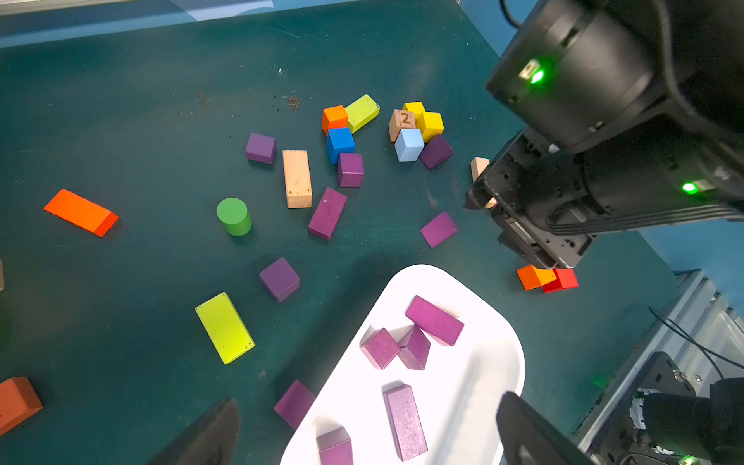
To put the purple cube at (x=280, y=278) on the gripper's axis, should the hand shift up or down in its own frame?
down
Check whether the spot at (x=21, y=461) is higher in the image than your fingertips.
no
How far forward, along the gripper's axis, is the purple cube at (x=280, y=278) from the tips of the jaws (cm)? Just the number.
16.1
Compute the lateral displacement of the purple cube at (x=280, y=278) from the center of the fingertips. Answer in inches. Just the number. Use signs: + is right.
-3.5
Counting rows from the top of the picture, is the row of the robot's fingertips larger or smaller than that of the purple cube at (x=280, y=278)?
larger
